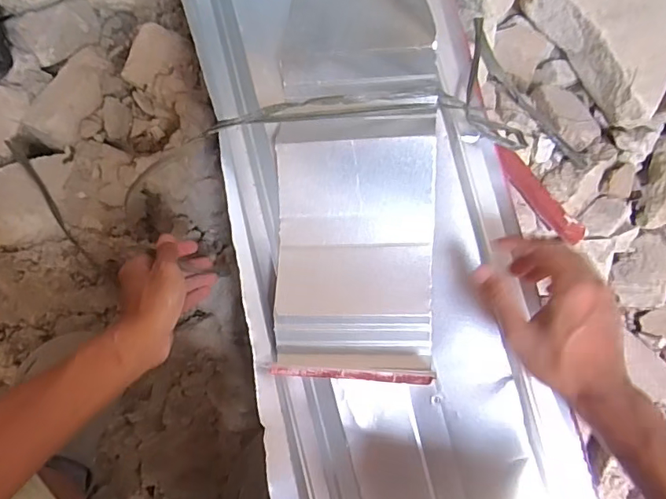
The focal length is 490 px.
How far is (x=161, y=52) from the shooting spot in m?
0.621

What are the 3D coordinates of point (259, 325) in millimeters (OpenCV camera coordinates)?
(-75, 78, 490)

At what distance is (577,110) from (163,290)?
2.188ft

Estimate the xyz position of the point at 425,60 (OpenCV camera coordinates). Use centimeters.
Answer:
(8.6, -17.8, 47.4)

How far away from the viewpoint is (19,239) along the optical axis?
57.2cm

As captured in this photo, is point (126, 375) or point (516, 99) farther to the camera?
point (516, 99)

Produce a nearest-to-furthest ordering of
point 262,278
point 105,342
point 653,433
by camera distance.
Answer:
point 653,433, point 105,342, point 262,278

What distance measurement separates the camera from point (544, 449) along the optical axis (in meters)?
0.519

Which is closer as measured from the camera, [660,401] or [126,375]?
[126,375]

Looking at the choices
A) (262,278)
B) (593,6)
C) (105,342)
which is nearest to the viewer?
(105,342)

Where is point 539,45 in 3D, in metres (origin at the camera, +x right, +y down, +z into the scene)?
(0.313, -0.311, 0.779)

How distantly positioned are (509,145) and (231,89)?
31.3 cm

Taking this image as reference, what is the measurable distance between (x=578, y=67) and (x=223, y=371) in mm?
689

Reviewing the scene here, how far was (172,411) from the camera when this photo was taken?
1.990 ft

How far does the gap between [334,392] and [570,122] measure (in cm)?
54.1

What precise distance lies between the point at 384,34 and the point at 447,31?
0.098 metres

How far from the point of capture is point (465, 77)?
1.779ft

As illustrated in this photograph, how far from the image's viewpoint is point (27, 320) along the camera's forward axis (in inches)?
22.68

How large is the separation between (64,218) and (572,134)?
0.717 m

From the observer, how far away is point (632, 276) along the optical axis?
29.25 inches

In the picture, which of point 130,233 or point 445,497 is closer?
point 445,497

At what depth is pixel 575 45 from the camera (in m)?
0.752

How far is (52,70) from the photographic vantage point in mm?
658
